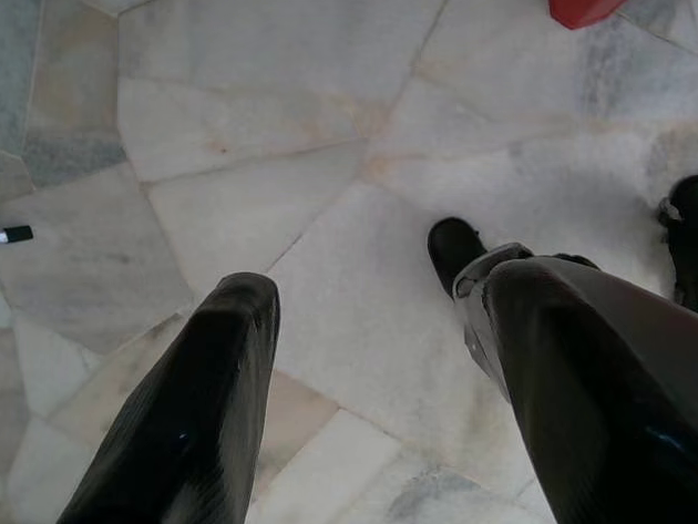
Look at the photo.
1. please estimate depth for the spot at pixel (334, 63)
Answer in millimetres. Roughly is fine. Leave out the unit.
600
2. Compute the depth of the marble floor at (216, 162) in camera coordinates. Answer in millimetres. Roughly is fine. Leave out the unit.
636
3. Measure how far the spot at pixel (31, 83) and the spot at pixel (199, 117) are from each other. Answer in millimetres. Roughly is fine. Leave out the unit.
256
